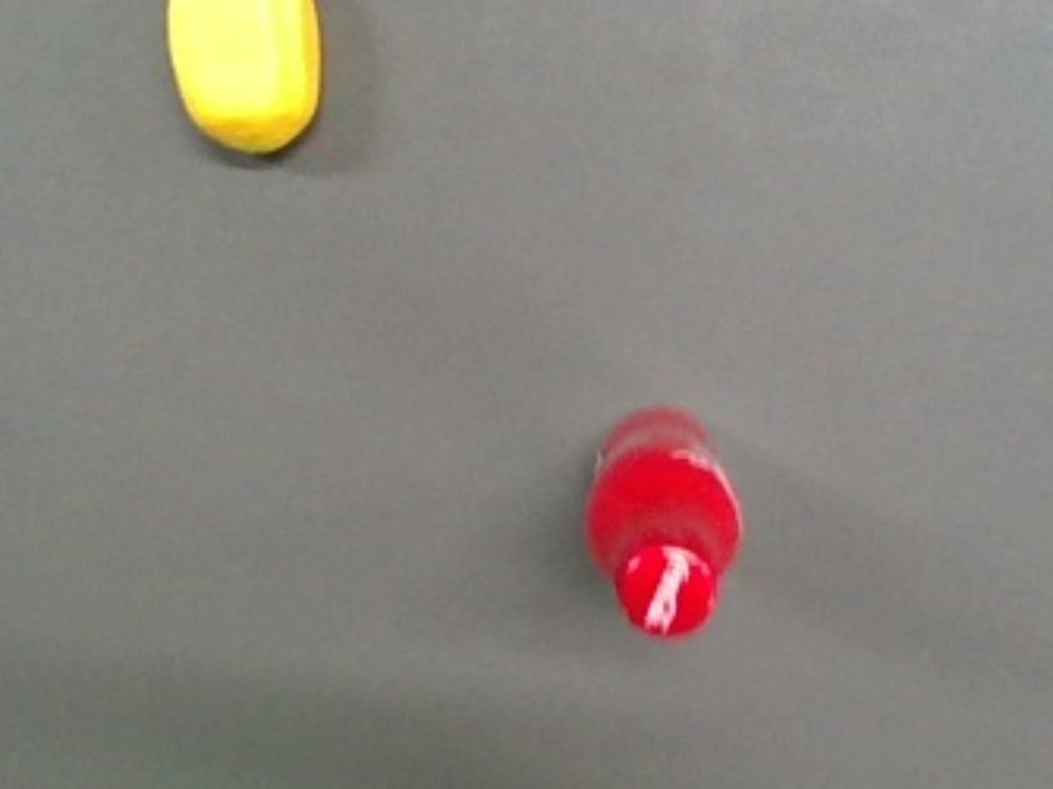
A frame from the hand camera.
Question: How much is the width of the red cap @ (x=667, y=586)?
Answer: 1.0 inches

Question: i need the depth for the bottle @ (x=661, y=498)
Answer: 14.2 inches

